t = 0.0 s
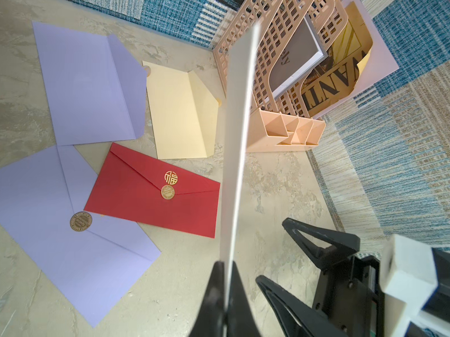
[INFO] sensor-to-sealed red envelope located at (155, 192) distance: 33.3 cm
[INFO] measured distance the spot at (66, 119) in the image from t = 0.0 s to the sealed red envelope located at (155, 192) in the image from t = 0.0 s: 17.0 cm
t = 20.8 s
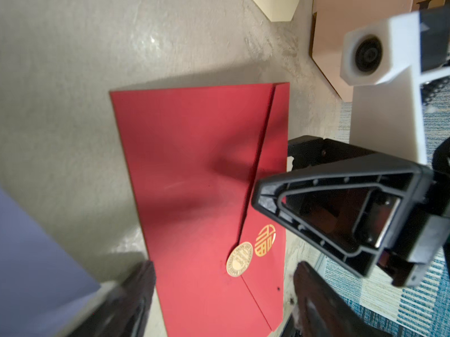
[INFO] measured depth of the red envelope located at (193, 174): 10.8 cm
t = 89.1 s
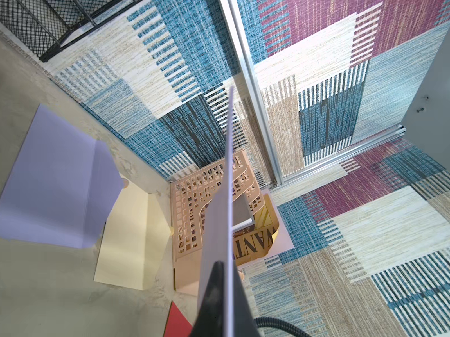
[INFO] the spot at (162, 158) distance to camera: 60.3 cm
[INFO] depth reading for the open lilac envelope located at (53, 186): 29.8 cm
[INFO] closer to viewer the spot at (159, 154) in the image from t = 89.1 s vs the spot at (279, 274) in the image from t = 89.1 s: the spot at (159, 154) in the image from t = 89.1 s
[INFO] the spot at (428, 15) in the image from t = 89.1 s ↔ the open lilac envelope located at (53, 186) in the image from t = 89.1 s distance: 90.0 cm
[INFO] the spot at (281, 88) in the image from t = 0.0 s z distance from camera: 51.2 cm
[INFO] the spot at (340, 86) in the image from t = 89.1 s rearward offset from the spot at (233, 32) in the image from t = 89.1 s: 19.1 cm
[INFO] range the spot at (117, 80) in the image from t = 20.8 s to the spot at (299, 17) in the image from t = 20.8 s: 21.8 cm
